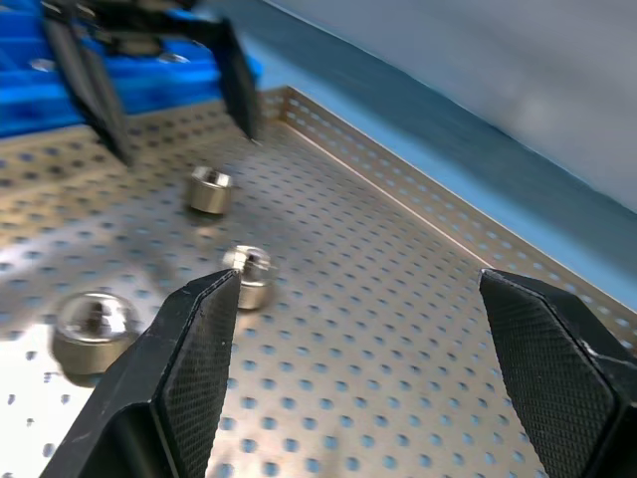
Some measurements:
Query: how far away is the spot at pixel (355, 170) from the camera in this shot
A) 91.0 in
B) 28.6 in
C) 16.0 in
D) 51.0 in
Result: C
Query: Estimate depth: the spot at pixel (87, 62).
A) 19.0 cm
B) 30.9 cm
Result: A
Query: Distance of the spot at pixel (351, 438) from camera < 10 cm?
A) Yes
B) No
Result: B
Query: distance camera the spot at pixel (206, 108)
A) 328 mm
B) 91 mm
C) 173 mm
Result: A
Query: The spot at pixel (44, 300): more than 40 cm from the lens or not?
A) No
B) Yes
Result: A
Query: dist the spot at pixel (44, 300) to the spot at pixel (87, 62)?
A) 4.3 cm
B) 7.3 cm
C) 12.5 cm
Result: C
